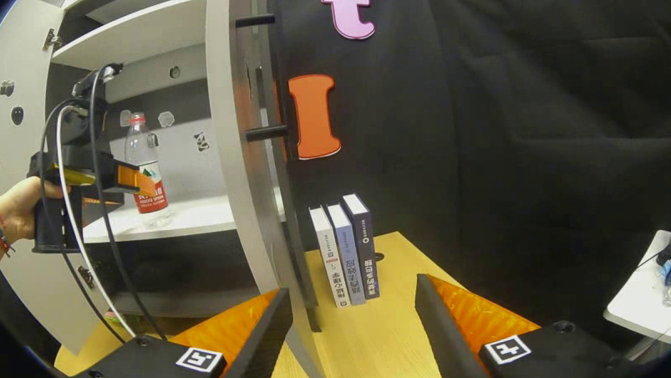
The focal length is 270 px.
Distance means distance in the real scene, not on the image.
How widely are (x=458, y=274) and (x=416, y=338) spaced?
2.408 feet

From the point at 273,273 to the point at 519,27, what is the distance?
3.452ft

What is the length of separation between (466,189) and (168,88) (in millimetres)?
1127

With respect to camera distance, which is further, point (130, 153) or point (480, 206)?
point (480, 206)

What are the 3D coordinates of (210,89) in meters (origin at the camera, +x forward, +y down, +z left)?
(0.145, -0.070, 0.080)

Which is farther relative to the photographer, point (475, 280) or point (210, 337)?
point (475, 280)

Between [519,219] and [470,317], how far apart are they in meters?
0.95

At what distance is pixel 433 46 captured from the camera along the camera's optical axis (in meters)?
0.88

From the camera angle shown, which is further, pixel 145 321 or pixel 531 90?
pixel 531 90

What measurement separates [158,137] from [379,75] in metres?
0.77

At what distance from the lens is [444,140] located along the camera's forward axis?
0.98 metres

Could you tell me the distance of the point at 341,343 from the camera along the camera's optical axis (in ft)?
1.66

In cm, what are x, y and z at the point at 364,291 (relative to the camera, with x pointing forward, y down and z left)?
(64.6, 30.3, -7.4)

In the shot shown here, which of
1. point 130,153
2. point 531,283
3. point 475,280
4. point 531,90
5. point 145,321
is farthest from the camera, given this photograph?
point 475,280

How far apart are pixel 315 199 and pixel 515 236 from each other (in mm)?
773

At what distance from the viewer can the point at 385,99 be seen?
0.90 m

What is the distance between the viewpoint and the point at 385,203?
984mm

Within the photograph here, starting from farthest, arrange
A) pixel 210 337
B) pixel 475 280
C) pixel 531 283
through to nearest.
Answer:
pixel 475 280, pixel 531 283, pixel 210 337

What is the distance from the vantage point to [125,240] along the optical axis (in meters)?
0.37

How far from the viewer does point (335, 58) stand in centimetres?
83.0

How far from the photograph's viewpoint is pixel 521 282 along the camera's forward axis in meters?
0.80

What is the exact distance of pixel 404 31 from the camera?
0.85 metres

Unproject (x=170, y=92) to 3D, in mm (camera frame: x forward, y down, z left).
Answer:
(583, -290, 457)
